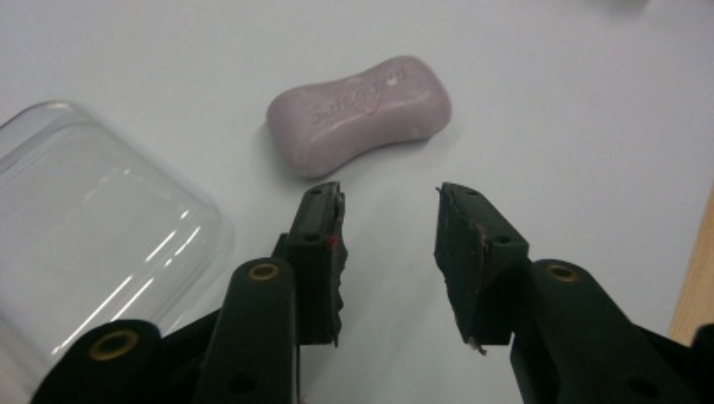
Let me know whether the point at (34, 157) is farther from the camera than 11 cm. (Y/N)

Y

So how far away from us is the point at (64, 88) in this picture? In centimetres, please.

21.9 cm

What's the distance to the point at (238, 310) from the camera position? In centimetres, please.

6.4 cm

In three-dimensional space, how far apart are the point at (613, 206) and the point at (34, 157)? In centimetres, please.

31.1 cm

